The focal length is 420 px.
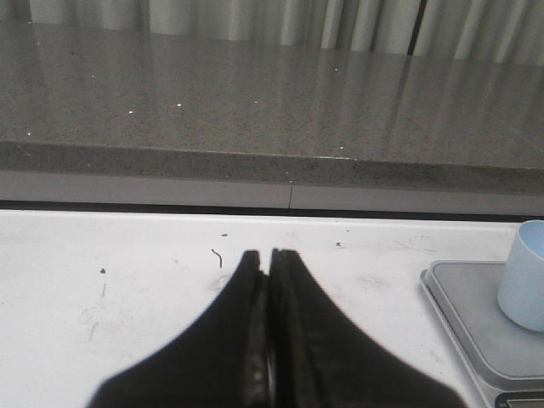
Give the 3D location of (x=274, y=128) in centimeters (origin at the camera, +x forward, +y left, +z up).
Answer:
(59.5, -0.3, 8.1)

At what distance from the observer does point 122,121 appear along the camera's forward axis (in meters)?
0.57

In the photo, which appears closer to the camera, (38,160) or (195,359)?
(195,359)

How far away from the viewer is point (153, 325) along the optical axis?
0.40 metres

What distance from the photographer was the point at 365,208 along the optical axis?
0.59 meters

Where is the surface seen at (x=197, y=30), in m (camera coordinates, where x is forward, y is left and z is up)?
(1.074, 0.192, 0.397)

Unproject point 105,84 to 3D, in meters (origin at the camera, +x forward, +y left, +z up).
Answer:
(0.683, 0.272, 0.164)

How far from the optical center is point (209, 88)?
0.71 metres

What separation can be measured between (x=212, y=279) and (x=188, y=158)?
0.15 metres

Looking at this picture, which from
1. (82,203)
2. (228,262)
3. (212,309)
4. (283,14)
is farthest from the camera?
(283,14)

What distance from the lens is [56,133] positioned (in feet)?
1.70

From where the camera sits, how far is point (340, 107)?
2.289 ft

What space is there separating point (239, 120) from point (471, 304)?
0.38 metres

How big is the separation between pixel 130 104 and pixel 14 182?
0.19m

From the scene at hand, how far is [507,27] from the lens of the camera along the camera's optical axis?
42.90 inches

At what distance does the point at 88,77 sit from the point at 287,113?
13.47 inches

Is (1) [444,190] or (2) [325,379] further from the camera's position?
(1) [444,190]

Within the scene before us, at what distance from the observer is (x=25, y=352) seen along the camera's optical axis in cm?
36.2

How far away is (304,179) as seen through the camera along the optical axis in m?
0.55

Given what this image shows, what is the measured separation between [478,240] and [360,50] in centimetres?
67.6

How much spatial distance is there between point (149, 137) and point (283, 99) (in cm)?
25.9

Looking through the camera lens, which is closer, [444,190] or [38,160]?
[38,160]

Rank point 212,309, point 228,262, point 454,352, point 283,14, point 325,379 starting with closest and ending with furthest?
point 325,379 → point 212,309 → point 454,352 → point 228,262 → point 283,14
